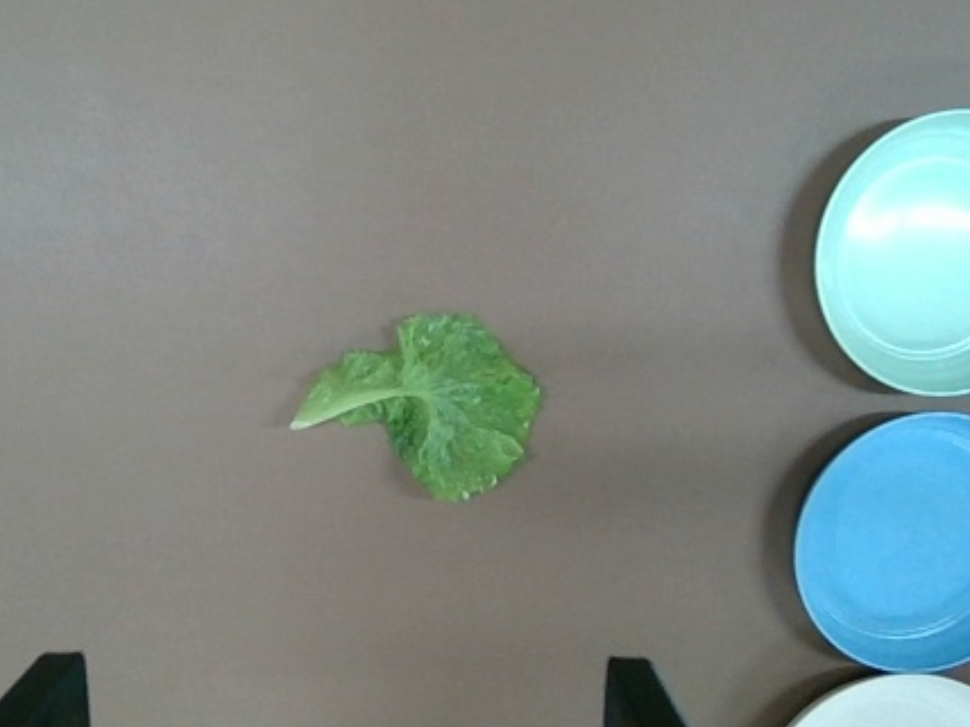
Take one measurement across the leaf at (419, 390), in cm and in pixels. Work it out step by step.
Real size ≈ 14.2 cm
Edge pixels: (344, 354), (526, 442)
Apparent size = sqrt((526 - 344)^2 + (442 - 354)^2) = 202 px
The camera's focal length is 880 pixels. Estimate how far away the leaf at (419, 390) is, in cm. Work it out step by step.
Depth = focal length * real size / apparent size = 880 * 14.2 / 202 = 61.9 cm
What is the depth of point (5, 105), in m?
0.59
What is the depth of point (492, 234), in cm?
61.6
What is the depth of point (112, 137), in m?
0.59
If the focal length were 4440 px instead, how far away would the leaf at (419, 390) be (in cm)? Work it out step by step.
Depth = focal length * real size / apparent size = 4440 * 14.2 / 202 = 312.1 cm
